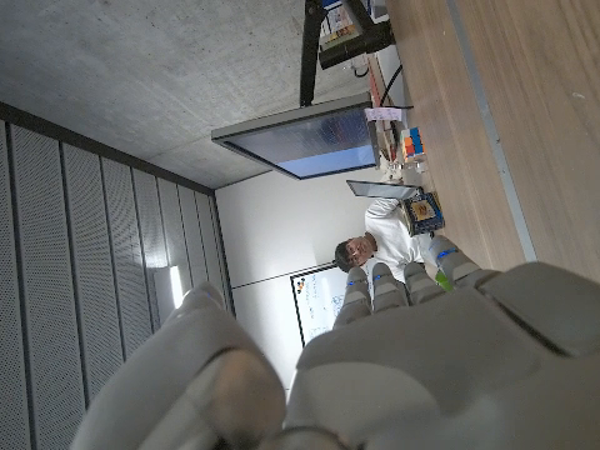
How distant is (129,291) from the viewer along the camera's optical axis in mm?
1639

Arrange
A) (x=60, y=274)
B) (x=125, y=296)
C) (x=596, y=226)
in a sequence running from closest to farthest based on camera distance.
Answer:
(x=596, y=226)
(x=60, y=274)
(x=125, y=296)

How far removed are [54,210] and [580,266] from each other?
5.994 ft

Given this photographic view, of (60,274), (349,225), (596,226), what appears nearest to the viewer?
(596,226)

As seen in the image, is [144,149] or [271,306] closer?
[144,149]

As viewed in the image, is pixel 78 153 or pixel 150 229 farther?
pixel 150 229

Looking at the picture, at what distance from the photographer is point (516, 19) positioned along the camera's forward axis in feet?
0.58

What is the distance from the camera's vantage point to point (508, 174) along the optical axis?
0.754 ft

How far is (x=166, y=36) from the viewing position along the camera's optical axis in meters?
1.19

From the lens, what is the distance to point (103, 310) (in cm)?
147.9

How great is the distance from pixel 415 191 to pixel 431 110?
491mm

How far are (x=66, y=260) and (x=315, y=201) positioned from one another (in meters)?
1.65

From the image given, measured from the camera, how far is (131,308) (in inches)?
64.11

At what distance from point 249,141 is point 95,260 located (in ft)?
4.19

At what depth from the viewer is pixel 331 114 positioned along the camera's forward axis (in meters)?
0.60

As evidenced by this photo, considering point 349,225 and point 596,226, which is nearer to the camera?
point 596,226

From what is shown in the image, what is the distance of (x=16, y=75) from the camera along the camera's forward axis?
1.25 metres

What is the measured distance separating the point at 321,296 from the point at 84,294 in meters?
1.36

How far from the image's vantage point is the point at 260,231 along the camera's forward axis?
254.4 cm

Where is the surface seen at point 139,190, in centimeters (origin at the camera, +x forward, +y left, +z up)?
(191.8, 102.4, 19.9)

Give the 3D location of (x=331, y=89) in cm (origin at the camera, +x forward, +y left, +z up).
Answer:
(168.1, -20.1, 74.2)

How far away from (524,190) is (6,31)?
157.1cm

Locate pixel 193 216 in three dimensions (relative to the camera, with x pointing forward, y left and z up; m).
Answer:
(2.338, 0.846, 0.055)
